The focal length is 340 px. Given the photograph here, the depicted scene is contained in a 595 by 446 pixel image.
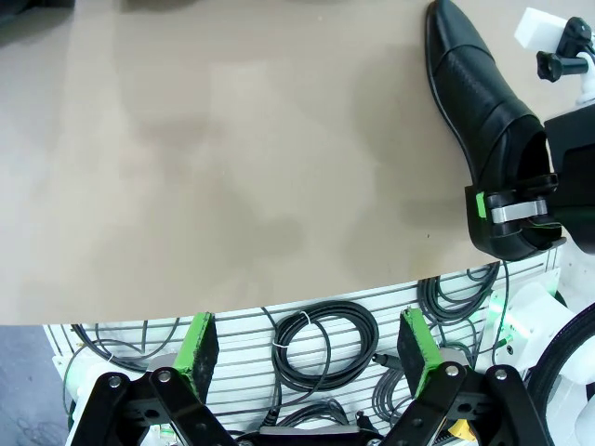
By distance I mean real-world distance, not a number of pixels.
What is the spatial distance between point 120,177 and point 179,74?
10.7 cm

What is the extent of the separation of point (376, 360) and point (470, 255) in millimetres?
270

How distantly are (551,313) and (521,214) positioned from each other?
0.503 m

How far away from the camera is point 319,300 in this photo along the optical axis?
50.9cm

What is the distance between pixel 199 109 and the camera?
0.275 m

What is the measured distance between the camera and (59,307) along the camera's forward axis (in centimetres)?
29.8

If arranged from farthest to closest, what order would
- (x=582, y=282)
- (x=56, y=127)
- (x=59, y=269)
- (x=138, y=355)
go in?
(x=582, y=282) > (x=138, y=355) > (x=59, y=269) > (x=56, y=127)

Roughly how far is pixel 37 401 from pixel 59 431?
0.830 feet

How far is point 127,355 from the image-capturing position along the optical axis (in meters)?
0.472

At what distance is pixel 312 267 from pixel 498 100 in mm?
238

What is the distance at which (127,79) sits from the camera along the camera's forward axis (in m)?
0.255

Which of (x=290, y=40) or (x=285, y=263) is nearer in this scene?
(x=290, y=40)

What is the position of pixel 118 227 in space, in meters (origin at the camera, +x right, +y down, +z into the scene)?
(-0.170, 0.000, 0.290)

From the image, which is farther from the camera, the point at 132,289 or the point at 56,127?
the point at 132,289

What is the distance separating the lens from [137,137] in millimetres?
271

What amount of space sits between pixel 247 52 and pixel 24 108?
231 mm

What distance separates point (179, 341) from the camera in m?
0.487

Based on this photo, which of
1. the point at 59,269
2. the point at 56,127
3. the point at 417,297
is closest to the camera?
the point at 56,127

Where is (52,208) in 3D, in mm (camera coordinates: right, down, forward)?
(-243, -18, 271)

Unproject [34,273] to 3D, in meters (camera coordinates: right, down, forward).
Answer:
(-0.285, 0.051, 0.283)

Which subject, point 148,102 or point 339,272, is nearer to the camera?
point 148,102

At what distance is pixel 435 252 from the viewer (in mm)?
359

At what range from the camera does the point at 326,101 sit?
0.962 feet
